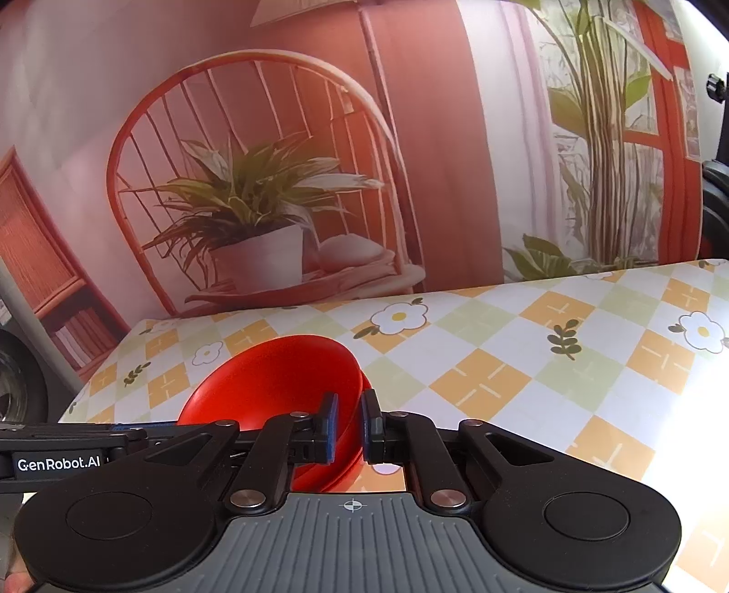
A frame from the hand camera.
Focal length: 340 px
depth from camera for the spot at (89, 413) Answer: 34.4 centimeters
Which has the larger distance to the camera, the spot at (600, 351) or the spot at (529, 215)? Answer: The spot at (529, 215)
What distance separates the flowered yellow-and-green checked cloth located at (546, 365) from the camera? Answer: 23.0 centimeters
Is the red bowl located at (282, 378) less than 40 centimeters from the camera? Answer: Yep
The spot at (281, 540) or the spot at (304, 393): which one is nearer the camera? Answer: The spot at (281, 540)
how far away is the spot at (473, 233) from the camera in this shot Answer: 42.9 centimeters
